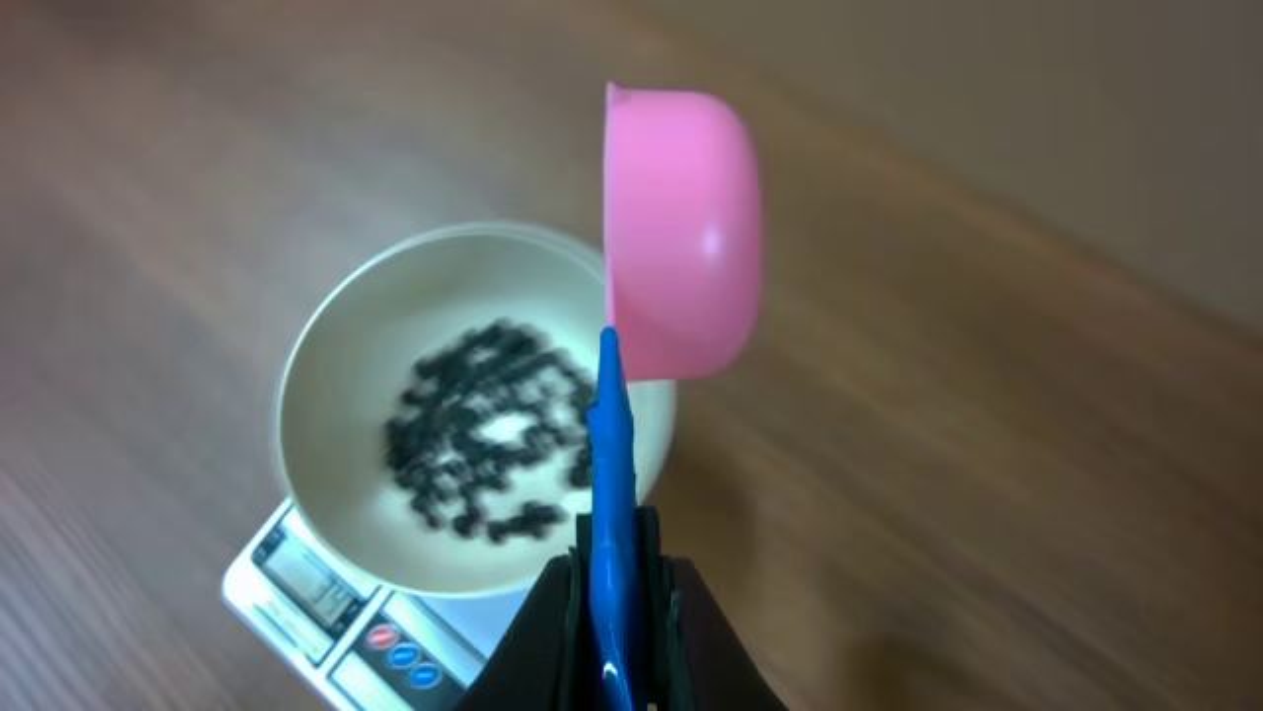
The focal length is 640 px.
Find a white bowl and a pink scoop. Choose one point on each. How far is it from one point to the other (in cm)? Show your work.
White bowl: pixel (480, 273), depth ≈ 32.2 cm
Pink scoop: pixel (681, 166), depth ≈ 13.2 cm
Offset in the image plane ≈ 8.4 cm
Depth offset = 32.2 − 13.2 = 19.0 cm
Distance = √(offset in the image plane² + depth offset²) = √(8.4² + 19.0²) = 20.8 cm
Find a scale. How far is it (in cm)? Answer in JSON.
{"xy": [387, 648], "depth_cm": 31.1}
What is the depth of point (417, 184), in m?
0.44
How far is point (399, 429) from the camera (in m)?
0.33
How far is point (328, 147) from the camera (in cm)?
45.7
